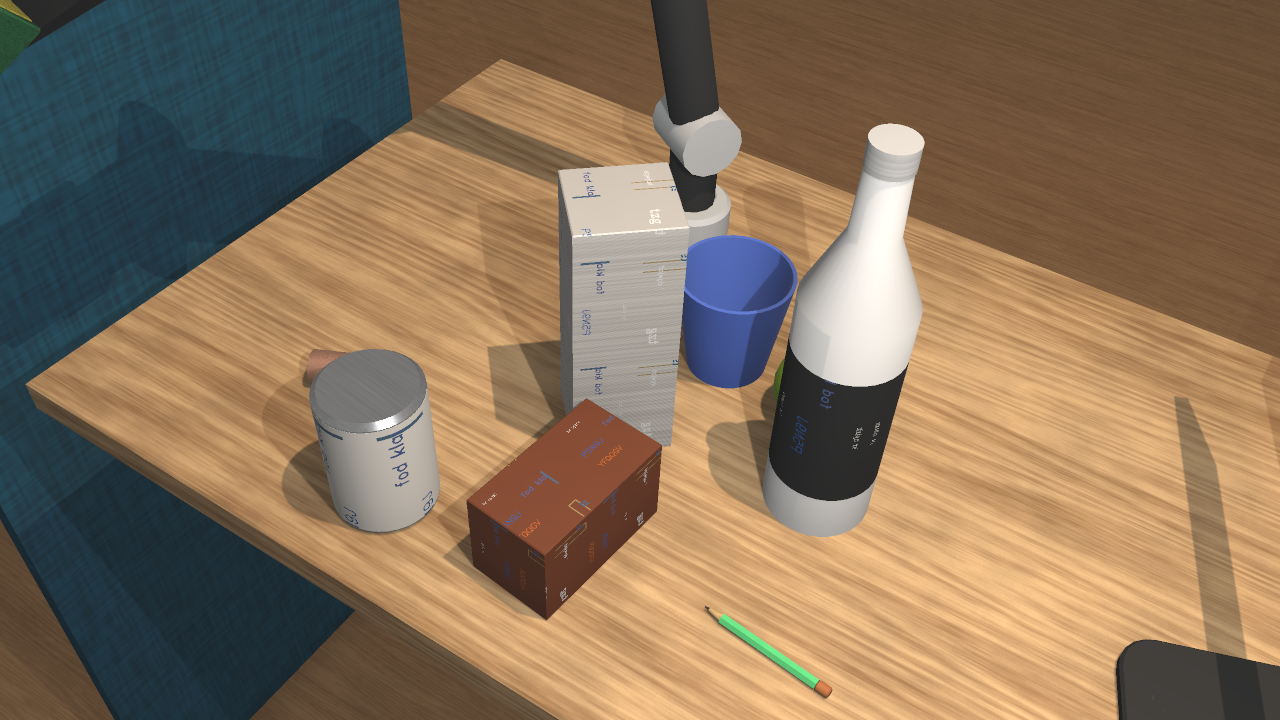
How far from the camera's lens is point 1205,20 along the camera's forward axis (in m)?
3.221

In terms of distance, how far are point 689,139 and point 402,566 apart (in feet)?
1.329

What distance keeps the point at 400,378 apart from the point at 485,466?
4.77 inches

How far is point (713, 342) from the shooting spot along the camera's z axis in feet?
2.828

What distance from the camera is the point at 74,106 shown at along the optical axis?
0.993m

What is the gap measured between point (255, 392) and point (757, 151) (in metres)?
1.958

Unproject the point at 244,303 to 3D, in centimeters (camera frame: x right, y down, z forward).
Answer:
(-32.5, -4.6, 95.2)

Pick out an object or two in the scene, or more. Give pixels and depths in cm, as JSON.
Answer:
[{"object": "pencil", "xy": [772, 653], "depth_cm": 73.0}, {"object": "bottle", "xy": [848, 352], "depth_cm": 68.1}]

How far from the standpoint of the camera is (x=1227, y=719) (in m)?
0.706

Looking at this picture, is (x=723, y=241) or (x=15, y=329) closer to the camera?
(x=723, y=241)

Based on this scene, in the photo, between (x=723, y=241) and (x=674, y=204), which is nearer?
(x=674, y=204)

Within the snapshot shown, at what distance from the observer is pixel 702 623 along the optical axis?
75.1cm

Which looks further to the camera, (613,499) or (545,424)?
(545,424)

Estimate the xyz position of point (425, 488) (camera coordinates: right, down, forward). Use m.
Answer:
(-0.145, 0.087, 0.784)

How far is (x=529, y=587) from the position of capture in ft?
2.417

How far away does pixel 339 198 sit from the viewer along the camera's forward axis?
1.056 metres

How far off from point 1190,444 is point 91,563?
1.076m

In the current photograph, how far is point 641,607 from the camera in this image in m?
0.758
